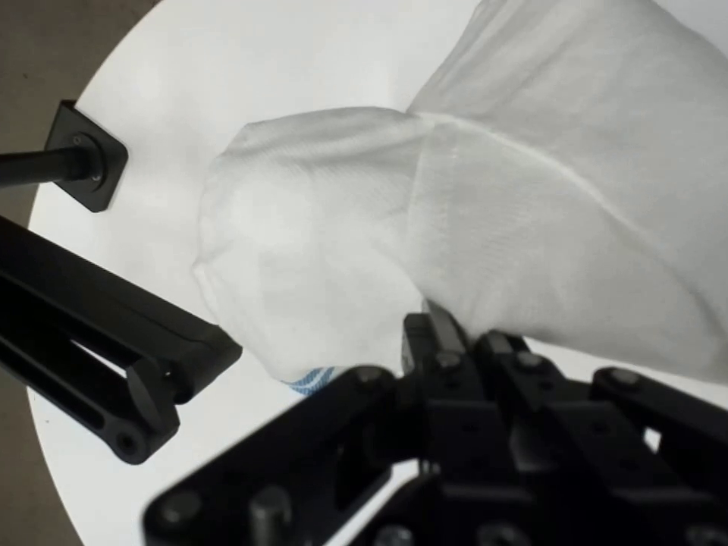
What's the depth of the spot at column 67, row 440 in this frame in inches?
Roughly 25.7 in
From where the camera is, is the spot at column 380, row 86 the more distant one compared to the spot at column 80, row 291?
Yes
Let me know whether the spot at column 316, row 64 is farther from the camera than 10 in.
Yes
